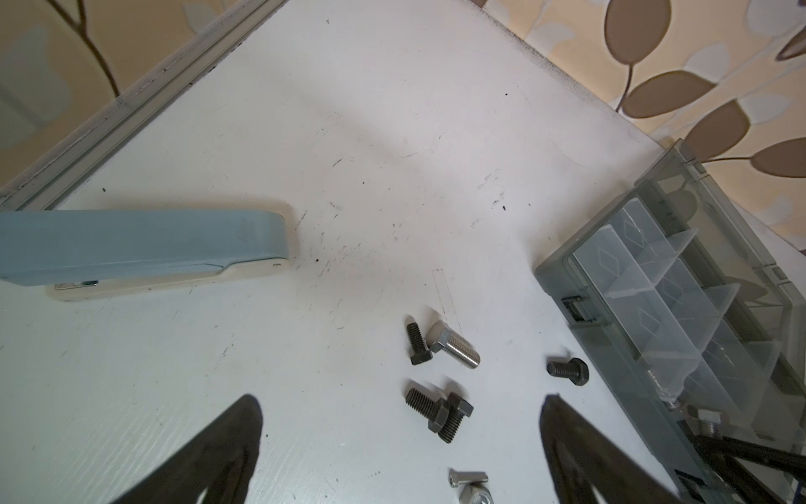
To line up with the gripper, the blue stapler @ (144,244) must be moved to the right in this image.
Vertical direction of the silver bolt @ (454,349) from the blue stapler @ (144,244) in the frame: down
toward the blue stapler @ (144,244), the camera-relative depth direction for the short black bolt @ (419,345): closer
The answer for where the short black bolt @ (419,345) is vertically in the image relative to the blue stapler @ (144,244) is down.
